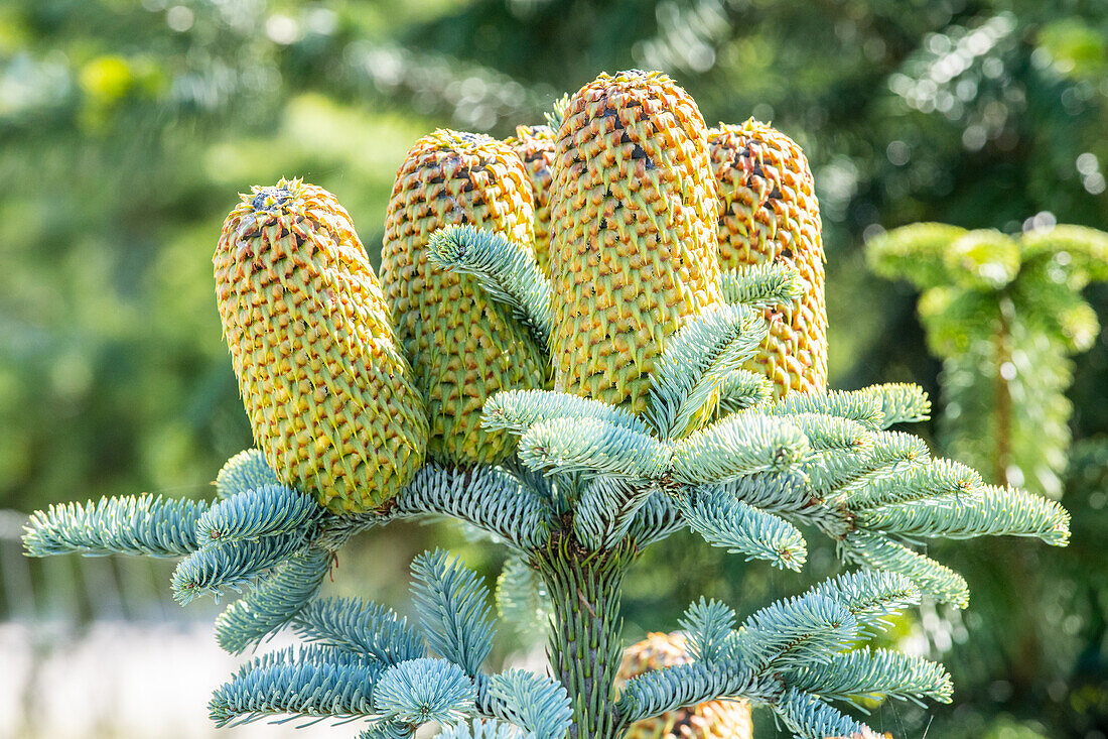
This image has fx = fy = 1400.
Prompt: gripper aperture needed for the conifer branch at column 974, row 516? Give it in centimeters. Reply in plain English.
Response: Width-wise, the conifer branch at column 974, row 516 comes in at 1.7 cm.

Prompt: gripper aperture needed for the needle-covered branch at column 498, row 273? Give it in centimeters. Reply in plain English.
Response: Width-wise, the needle-covered branch at column 498, row 273 comes in at 2.2 cm.

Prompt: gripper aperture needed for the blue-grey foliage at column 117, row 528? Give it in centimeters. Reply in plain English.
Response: Width-wise, the blue-grey foliage at column 117, row 528 comes in at 2.1 cm.

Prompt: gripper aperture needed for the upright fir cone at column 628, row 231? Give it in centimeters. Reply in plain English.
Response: Width-wise, the upright fir cone at column 628, row 231 comes in at 6.2 cm.

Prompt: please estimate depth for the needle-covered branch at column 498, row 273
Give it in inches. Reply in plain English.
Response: The distance between the lens and the needle-covered branch at column 498, row 273 is 21.4 in.

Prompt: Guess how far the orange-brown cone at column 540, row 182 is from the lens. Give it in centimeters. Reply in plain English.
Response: The range from the camera to the orange-brown cone at column 540, row 182 is 62.0 cm.

